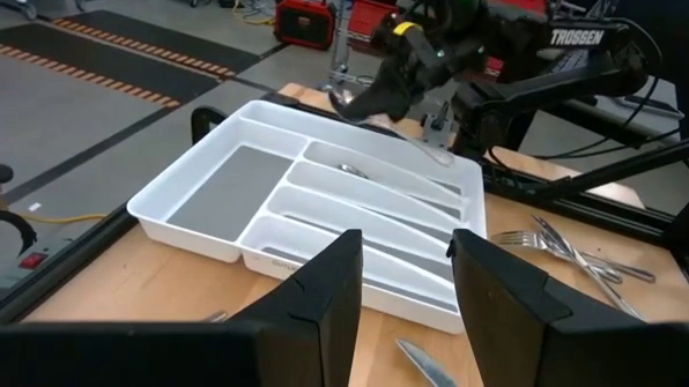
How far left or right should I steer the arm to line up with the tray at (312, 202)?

Left: 87 mm.

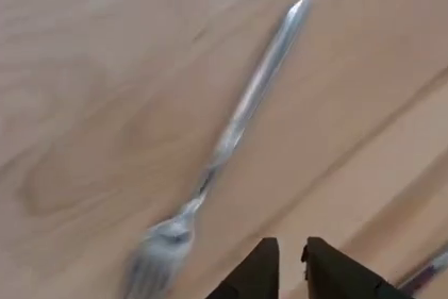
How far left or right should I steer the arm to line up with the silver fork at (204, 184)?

Left: 38 mm.

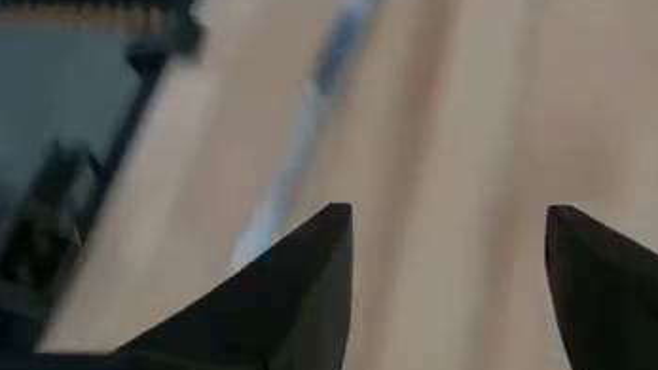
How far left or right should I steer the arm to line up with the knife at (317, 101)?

Left: 55 mm.

